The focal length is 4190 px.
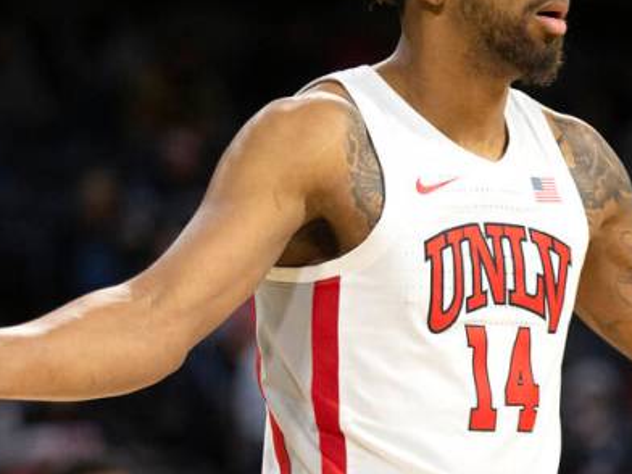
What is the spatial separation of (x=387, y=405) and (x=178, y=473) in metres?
17.4

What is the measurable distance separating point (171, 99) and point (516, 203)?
21.5 m

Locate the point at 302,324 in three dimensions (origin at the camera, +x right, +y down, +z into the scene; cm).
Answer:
(-2, 16, 747)

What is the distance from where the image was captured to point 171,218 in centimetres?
2565

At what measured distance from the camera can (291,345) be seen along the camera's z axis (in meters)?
7.51

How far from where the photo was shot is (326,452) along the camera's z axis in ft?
24.2

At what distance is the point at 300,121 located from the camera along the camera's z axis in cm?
742

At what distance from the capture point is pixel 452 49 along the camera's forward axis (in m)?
7.91

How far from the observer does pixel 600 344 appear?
91.4 feet

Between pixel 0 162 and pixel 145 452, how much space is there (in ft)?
9.13

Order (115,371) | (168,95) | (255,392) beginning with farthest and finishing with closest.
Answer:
1. (168,95)
2. (255,392)
3. (115,371)

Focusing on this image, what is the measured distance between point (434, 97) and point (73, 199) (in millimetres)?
18544

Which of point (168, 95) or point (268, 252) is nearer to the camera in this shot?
point (268, 252)

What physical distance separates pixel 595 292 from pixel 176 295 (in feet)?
5.57

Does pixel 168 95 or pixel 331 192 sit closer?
pixel 331 192

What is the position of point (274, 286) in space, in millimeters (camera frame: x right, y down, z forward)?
(-75, 89, 7618)

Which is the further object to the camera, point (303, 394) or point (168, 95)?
point (168, 95)

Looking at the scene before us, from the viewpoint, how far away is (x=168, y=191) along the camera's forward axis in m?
26.8

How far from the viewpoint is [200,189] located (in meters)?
27.4

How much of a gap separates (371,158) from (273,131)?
231 mm

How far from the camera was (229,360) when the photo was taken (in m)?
24.8

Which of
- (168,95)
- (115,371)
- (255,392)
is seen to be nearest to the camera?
(115,371)

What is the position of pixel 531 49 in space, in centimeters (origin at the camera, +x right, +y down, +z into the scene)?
(40, -35, 781)
